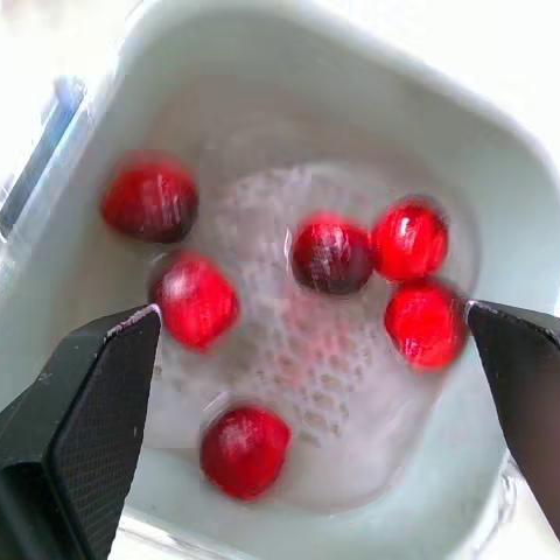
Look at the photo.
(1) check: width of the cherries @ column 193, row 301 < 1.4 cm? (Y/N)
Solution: N
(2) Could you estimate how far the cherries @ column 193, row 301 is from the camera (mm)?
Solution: 150
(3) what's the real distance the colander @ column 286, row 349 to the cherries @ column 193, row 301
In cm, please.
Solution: 4.4
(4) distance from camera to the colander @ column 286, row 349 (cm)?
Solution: 17.4
